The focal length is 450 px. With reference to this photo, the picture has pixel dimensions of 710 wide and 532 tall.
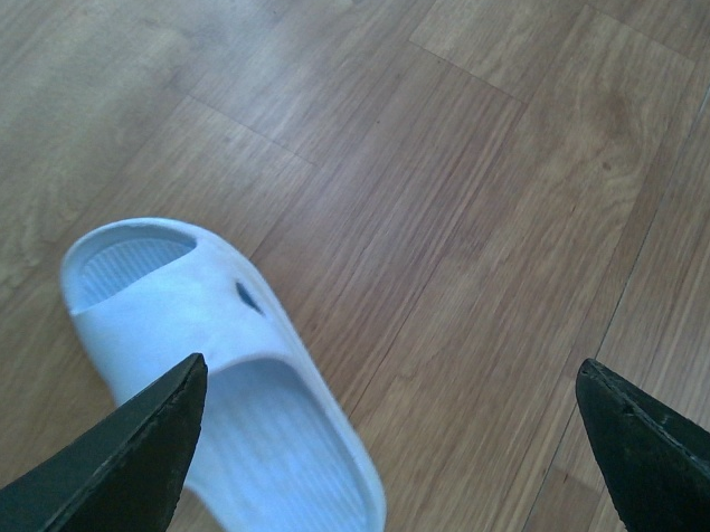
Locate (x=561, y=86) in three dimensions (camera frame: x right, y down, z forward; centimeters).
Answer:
(16.8, -14.6, 36.1)

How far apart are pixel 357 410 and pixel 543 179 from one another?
217 mm

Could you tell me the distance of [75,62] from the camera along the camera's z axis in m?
0.314

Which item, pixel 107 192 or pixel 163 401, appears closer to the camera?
pixel 163 401

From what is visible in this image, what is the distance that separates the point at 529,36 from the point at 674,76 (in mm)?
134

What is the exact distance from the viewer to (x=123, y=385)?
8.35 inches

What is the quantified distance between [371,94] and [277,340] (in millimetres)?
202

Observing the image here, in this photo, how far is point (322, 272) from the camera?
0.960ft

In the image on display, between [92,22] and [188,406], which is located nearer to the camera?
[188,406]

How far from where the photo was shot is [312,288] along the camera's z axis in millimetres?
289

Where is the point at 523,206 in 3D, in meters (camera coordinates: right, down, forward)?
(0.123, -0.044, 0.324)

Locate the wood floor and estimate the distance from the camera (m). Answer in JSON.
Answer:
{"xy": [467, 164], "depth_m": 0.328}

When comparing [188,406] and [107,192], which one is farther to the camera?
[107,192]

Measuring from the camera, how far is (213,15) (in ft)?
1.114

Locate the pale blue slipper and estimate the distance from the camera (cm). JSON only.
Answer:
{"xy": [178, 321], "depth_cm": 22.0}

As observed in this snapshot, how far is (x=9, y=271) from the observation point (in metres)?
0.267

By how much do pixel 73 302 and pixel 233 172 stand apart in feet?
0.413

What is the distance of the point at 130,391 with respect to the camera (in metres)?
0.209

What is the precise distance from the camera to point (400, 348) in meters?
0.285
